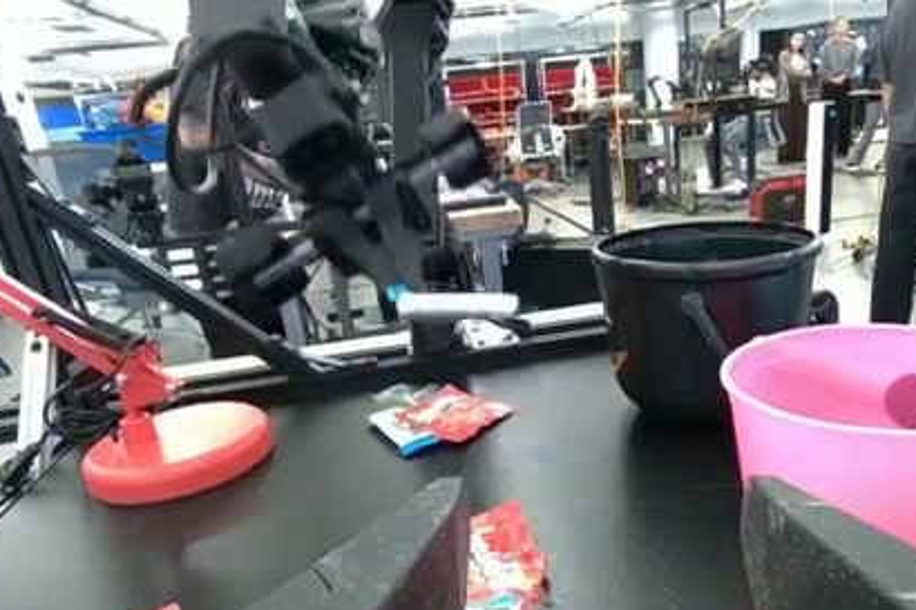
Q1. In terms of the image's left and right, which way does the pink bucket at (888, 398) go to reach the black bucket at (704, 284)? Format: JSON
A1. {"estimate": "left"}

Q2. Measured from the black bucket at (704, 284), is the pink bucket at (888, 398) up or down in the camera frame? Format: JSON
A2. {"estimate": "down"}

